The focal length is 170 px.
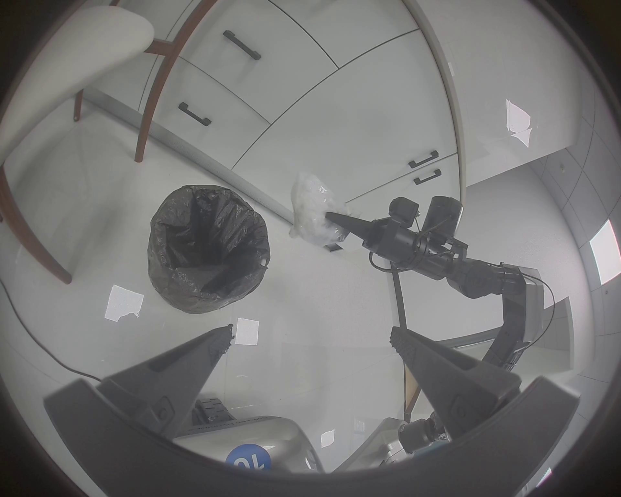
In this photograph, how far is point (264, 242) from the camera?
0.364 meters

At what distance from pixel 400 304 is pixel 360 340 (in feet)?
4.772

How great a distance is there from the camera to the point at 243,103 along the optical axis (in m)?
0.319

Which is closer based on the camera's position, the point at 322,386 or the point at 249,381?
the point at 249,381

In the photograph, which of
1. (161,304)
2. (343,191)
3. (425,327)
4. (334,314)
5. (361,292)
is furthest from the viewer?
(425,327)

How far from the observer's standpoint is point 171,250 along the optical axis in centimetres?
23.0

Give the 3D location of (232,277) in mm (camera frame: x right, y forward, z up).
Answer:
(-151, 306, -55)

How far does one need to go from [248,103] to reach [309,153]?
21.9 centimetres

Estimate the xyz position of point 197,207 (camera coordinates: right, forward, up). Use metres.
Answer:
(-0.228, 0.295, 0.086)

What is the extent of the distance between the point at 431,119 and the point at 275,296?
78.5 centimetres

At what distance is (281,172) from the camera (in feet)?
1.718

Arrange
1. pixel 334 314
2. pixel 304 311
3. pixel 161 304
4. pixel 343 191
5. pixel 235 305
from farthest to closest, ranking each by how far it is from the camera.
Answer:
pixel 334 314 > pixel 304 311 > pixel 343 191 > pixel 235 305 > pixel 161 304

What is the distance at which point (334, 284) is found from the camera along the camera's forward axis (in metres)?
1.008

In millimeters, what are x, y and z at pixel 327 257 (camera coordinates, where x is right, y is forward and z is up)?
(112, 1050, -49)

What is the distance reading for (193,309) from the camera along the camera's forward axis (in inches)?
10.01

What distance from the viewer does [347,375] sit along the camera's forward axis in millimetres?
824

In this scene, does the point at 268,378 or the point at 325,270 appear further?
the point at 325,270

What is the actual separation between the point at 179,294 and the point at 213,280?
63 millimetres

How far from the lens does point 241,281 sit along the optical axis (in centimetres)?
29.5

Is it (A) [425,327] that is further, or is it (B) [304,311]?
(A) [425,327]

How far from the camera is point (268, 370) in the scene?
1.647ft

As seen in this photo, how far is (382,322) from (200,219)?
1709 mm

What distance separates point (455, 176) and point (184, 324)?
39.34 inches
